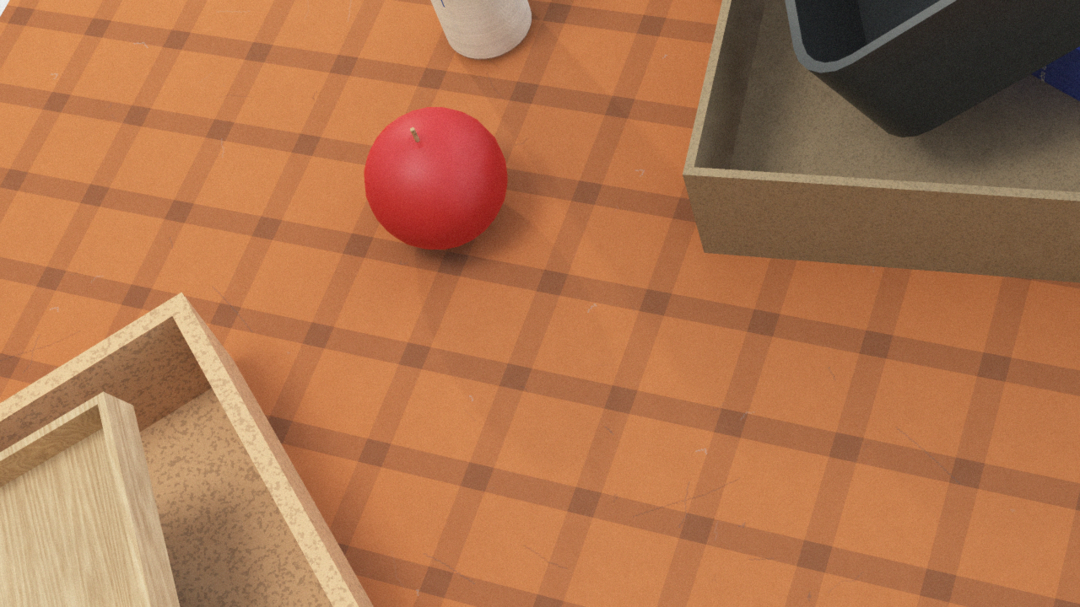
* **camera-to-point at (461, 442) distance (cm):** 95.3
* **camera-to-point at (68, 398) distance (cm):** 94.7
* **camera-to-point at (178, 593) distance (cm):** 94.1
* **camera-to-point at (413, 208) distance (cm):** 96.6
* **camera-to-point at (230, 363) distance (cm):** 97.6
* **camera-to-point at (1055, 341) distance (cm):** 90.6
